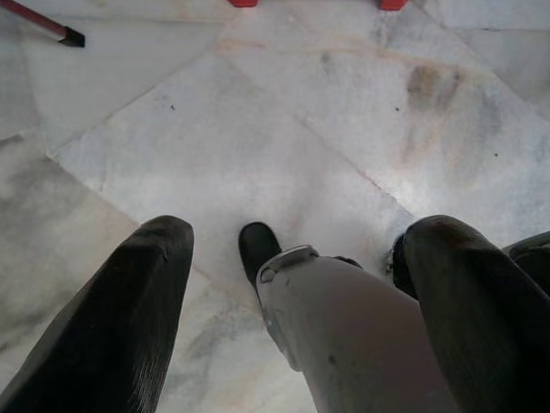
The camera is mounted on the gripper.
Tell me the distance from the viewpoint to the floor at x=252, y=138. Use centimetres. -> About 64.1 cm.
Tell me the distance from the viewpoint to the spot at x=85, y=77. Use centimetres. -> About 60.9 cm.
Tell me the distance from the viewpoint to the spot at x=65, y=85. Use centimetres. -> About 60.6 cm.
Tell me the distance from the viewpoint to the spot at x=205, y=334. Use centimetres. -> About 63.5 cm.
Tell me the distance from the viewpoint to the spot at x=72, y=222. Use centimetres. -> About 61.1 cm.
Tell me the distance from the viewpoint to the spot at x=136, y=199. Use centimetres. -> About 62.2 cm.
